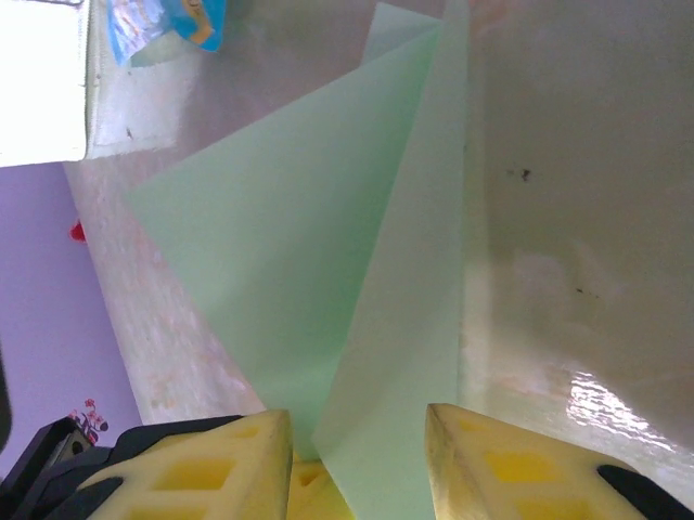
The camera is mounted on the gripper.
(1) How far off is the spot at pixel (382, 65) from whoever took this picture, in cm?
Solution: 11.0 centimetres, roughly.
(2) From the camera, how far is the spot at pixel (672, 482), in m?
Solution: That's 0.088 metres.
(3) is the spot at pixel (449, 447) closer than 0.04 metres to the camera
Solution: No.
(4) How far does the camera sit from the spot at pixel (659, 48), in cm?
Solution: It's roughly 7.1 centimetres from the lens.
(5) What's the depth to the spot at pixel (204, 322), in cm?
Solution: Around 28.0 centimetres.
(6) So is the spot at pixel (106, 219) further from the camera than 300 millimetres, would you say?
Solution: Yes.
